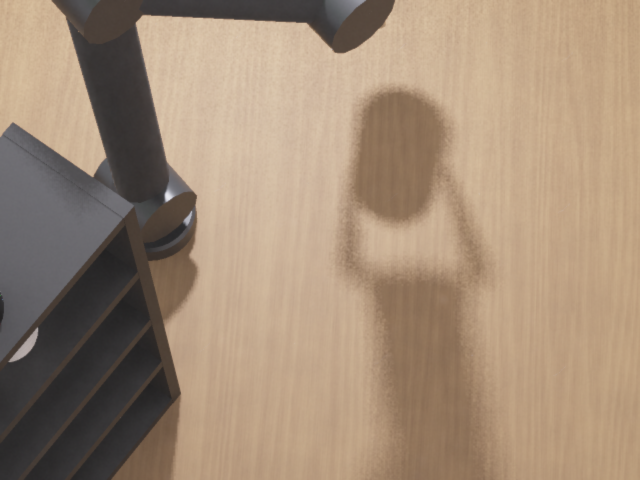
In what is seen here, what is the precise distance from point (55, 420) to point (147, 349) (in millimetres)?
198

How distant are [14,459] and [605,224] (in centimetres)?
84.1

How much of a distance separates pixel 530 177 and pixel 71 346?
2.532 ft

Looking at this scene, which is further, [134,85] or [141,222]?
[141,222]

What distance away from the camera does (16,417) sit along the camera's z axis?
192.2 cm

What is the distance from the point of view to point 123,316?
210.6cm

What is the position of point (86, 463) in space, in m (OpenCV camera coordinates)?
(-0.282, 0.270, 2.323)

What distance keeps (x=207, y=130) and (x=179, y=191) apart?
0.646 ft

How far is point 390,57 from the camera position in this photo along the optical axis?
255.6cm

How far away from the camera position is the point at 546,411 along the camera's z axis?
7.734 ft

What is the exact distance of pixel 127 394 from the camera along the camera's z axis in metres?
2.214

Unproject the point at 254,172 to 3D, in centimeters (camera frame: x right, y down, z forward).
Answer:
(-8.5, -8.7, 249.2)

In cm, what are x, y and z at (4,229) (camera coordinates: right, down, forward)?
(-30.4, -1.0, 185.1)

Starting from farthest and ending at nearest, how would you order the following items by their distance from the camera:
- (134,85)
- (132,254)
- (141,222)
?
(141,222), (134,85), (132,254)

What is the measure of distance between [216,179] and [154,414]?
1.086ft

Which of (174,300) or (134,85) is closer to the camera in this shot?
(134,85)

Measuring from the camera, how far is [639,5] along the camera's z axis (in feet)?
8.470

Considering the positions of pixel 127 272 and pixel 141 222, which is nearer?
pixel 127 272

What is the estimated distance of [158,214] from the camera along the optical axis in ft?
7.679

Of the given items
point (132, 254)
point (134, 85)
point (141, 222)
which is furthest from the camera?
point (141, 222)

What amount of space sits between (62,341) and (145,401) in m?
0.417

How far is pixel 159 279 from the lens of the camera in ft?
7.987

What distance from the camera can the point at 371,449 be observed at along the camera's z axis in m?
2.341
